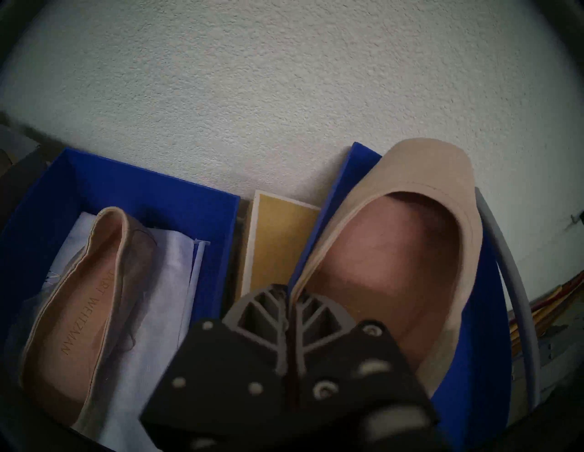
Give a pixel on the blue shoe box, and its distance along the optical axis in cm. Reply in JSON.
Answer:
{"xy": [151, 183], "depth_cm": 18.9}

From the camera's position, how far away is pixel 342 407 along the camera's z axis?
0.149 feet

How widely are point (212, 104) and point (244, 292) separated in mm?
172

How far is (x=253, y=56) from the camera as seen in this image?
0.542 feet

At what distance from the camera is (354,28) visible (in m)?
0.145

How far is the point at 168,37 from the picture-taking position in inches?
5.88

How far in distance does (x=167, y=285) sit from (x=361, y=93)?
0.827ft

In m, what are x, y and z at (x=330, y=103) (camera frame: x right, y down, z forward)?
(0.038, -0.107, 0.195)

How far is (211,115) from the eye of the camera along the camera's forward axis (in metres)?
0.208

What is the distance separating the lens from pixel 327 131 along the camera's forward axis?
0.217 m

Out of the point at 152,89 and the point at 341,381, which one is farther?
the point at 152,89

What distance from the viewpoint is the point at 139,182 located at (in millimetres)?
189

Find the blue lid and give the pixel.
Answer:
(473,332)

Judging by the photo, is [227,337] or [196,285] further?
[196,285]

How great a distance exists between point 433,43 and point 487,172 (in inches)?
7.30

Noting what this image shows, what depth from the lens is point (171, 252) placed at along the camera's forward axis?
0.224 metres

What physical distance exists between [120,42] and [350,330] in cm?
26.3

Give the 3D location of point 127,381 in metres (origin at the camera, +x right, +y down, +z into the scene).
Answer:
(-0.127, 0.126, 0.142)

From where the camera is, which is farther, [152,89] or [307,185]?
[307,185]
